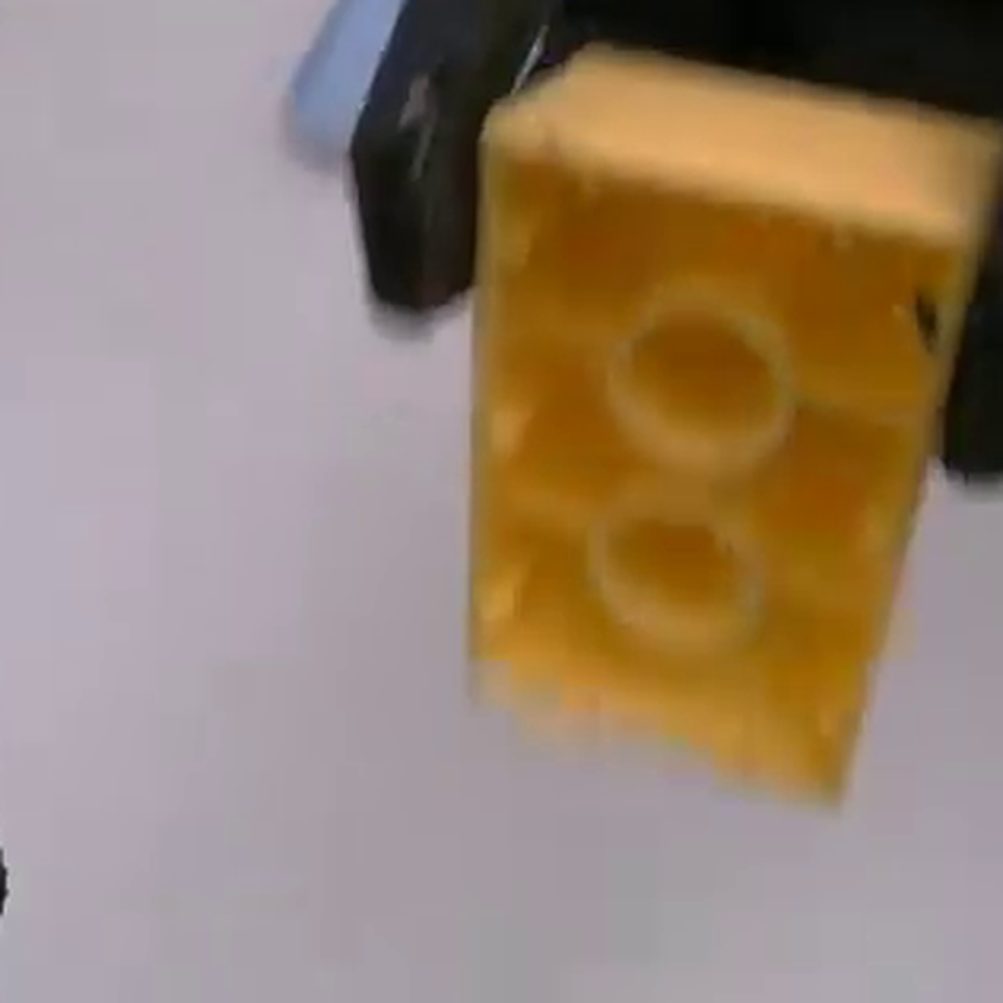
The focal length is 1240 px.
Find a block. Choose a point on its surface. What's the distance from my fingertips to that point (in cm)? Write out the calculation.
Where the fingertips would meet: at (595, 817), depth ~ 9.5 cm
Block: at (699, 430), depth ~ 7.4 cm
Forward = object depth - fingertip depth = 7.4 - 9.5 = -2.1 cm
Right of the fingertips ~ 0.6 cm
Down from the fingertips ~ -3.1 cm
Straight-line distance = sqrt(forward**2 + right**2 + down**2) = sqrt((-2.1)**2 + 0.6**2 + (-3.1)**2) = 3.8 cm
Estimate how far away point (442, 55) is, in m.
0.07
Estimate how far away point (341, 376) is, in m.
0.42
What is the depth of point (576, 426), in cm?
7.8
